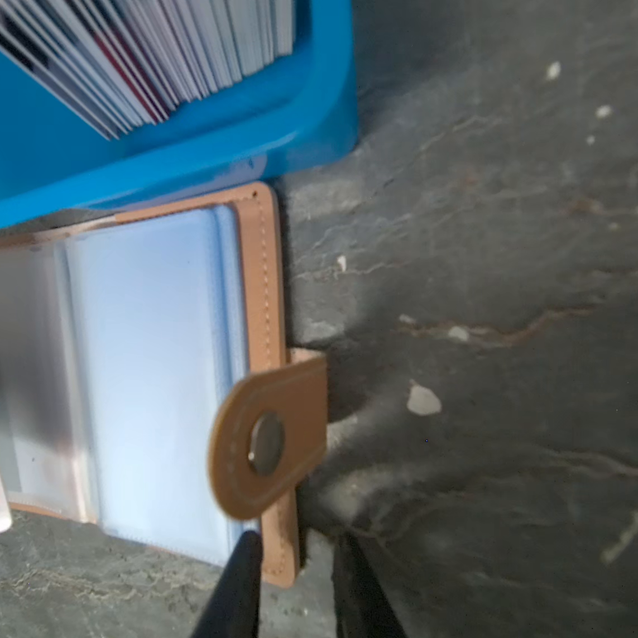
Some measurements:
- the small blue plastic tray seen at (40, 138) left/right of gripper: Left
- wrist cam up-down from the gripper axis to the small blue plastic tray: Up 87 mm
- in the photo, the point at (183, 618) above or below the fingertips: Below
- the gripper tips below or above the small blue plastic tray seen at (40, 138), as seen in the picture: Below
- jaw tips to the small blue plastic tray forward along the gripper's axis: 49 mm
